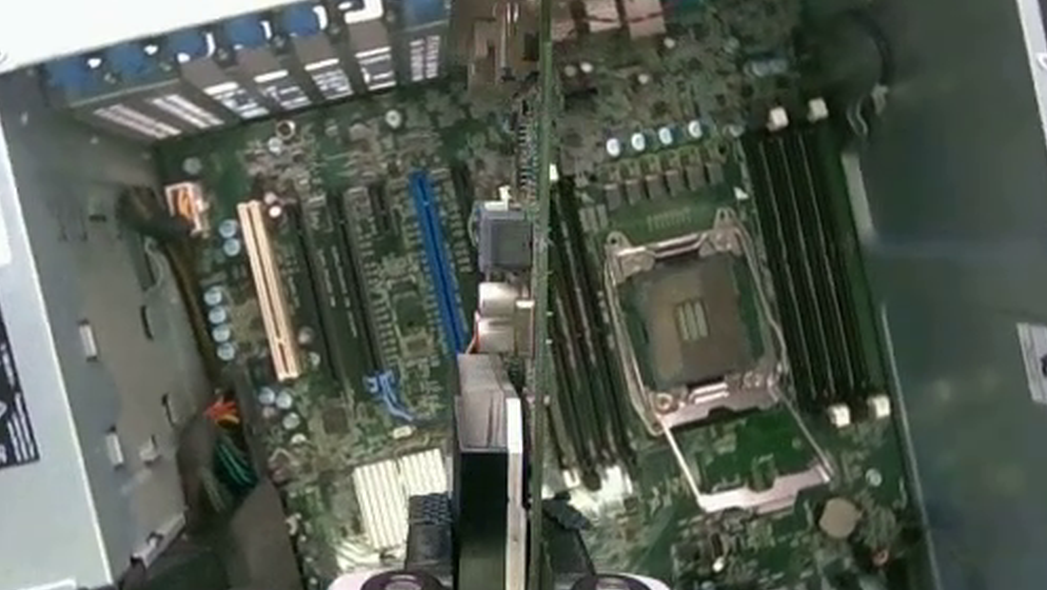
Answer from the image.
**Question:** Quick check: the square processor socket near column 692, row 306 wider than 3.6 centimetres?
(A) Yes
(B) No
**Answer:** (A)

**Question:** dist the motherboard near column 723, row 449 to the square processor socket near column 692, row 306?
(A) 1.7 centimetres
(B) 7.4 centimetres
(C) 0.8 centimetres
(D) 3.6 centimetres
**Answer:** (B)

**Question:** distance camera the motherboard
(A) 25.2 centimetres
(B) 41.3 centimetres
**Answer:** (B)

